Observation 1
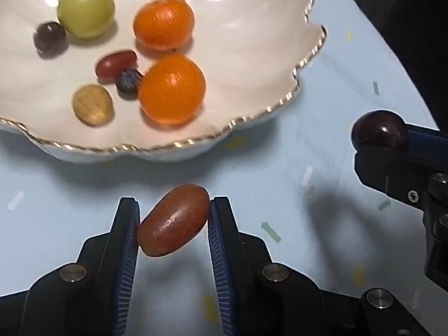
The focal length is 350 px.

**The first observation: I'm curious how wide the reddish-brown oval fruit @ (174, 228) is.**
18 mm.

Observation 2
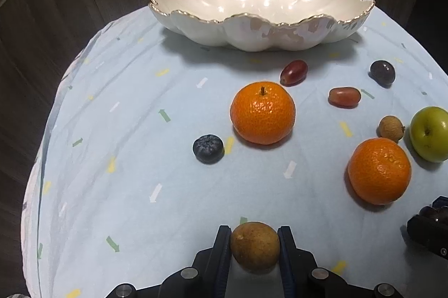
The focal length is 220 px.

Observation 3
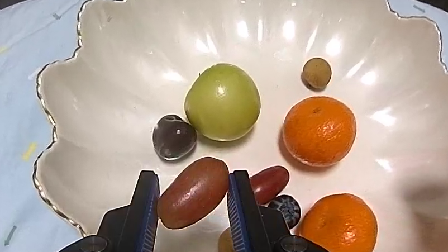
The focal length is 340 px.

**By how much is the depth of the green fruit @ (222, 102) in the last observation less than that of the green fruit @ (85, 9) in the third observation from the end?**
53 mm.

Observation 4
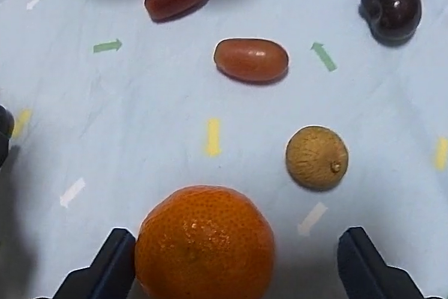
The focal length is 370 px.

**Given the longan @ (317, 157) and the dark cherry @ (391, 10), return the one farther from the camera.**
The dark cherry.

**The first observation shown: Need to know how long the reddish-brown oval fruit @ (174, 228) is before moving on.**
31 mm.

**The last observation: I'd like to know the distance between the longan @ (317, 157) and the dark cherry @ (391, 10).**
77 mm.

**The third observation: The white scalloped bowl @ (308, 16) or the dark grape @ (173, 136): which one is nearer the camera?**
The dark grape.

